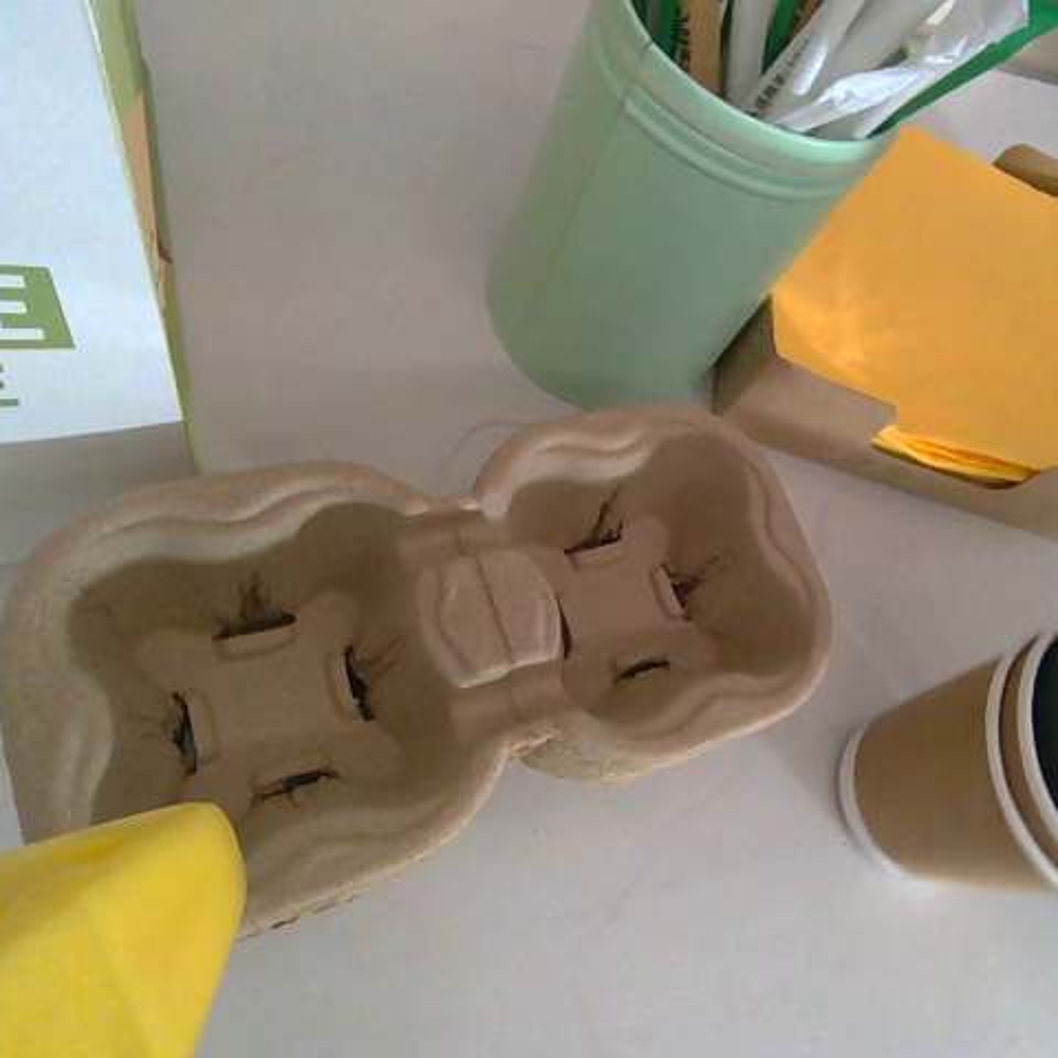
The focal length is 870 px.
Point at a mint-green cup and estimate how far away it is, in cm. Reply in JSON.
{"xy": [664, 210], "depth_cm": 26.8}
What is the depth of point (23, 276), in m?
0.162
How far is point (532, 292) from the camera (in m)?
0.328
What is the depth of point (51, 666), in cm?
18.5
